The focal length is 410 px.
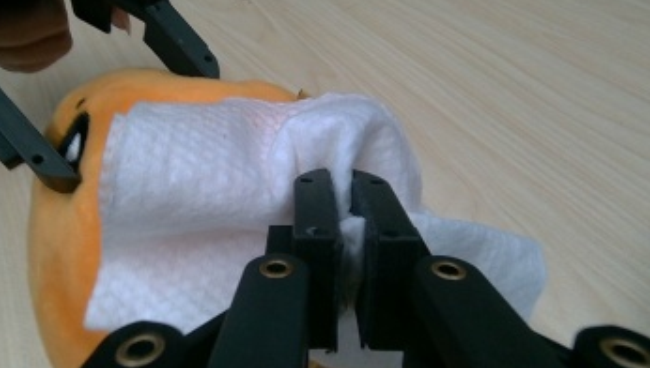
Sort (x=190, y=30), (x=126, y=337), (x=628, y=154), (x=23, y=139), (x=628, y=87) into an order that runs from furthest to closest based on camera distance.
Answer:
1. (x=628, y=87)
2. (x=628, y=154)
3. (x=190, y=30)
4. (x=23, y=139)
5. (x=126, y=337)

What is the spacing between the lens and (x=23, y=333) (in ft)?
0.569

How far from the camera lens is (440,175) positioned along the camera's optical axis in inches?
9.21

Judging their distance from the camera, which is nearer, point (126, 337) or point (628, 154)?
point (126, 337)

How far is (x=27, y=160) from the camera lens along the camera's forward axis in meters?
0.119

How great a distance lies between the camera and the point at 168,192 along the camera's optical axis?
9.4 centimetres

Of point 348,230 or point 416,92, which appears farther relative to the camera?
point 416,92

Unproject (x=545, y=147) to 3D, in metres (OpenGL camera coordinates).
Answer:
(0.130, 0.022, -0.249)

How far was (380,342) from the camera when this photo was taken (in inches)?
3.03

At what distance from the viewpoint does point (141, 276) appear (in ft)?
0.310

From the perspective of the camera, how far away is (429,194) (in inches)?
8.87

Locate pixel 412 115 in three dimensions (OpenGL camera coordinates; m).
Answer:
(0.055, 0.044, -0.264)

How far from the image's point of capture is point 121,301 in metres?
0.092

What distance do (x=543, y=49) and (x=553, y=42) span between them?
0.046ft

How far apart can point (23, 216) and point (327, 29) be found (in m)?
0.249

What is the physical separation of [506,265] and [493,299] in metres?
0.047

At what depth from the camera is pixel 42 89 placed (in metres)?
0.277

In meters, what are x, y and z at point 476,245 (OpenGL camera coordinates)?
(0.038, -0.015, -0.106)

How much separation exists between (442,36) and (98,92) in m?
0.263

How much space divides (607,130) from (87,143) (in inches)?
11.11

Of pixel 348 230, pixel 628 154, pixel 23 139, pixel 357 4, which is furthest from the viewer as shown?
pixel 357 4

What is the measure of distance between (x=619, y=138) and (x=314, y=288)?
257 millimetres

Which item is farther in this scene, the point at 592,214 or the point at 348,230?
the point at 592,214
